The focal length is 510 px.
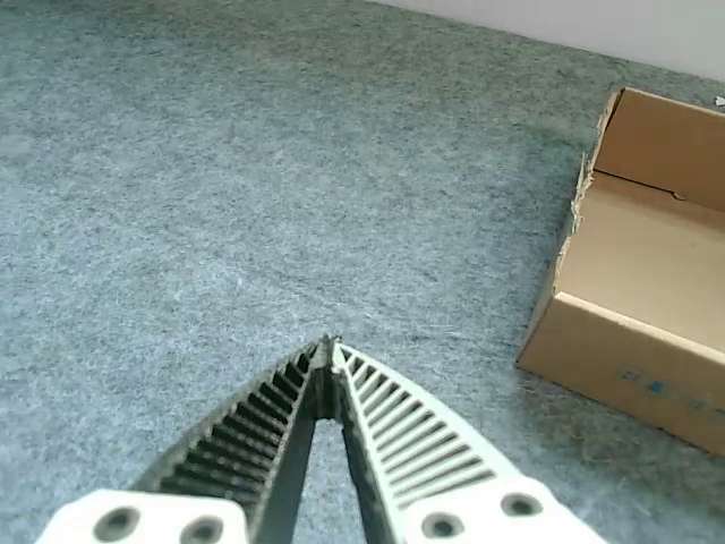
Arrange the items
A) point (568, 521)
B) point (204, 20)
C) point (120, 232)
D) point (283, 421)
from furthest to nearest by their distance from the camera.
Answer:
1. point (204, 20)
2. point (120, 232)
3. point (283, 421)
4. point (568, 521)

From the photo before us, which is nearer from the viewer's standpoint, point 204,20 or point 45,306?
point 45,306

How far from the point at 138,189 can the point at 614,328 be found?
241 mm

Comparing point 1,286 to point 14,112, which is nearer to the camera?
point 1,286

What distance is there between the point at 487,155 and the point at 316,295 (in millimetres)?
145

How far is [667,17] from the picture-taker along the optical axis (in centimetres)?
36.2

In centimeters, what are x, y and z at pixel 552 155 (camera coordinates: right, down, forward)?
(11.5, -7.1, 31.0)

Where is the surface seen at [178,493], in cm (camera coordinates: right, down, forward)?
(-2.9, 3.5, 8.0)

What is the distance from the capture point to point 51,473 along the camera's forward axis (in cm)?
18.2

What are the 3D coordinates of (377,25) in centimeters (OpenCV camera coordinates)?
(1.2, -19.8, 41.0)

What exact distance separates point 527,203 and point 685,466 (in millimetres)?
146

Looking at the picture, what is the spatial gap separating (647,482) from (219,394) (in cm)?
16.4

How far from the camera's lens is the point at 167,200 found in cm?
27.4

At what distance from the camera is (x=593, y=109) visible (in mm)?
344

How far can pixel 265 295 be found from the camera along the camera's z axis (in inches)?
9.27

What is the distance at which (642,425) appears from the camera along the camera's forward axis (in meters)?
0.201

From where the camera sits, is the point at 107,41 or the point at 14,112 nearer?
the point at 14,112

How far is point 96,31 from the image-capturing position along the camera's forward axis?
1.277ft

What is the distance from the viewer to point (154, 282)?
0.238m

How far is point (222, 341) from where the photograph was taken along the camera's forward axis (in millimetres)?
219

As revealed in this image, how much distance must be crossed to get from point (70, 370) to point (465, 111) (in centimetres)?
26.9

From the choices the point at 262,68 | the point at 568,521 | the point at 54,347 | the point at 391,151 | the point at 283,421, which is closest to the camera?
the point at 568,521

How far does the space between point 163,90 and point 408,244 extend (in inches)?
8.08
